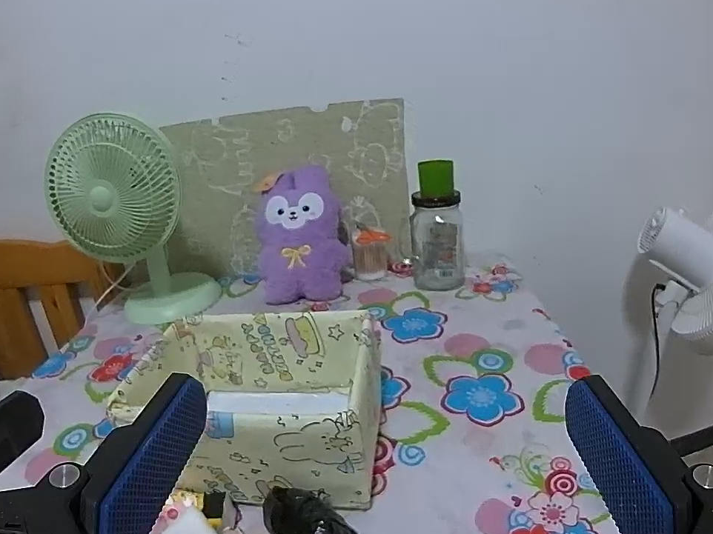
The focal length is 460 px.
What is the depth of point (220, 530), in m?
0.27
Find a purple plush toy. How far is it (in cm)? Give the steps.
Pixel: (304, 256)
Edges: (261, 245), (337, 228)
Apparent size = √((337 − 261)² + (245 − 228)²) = 78 px
Real size ≈ 12.0 cm
Distance = focal length × real size / apparent size = 460 × 12.0 / 78 = 70.8 cm
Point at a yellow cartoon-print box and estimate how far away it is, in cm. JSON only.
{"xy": [291, 384], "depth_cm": 42.7}
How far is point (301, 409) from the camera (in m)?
0.40
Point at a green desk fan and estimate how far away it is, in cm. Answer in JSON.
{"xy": [114, 193], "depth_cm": 51.9}
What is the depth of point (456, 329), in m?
0.56
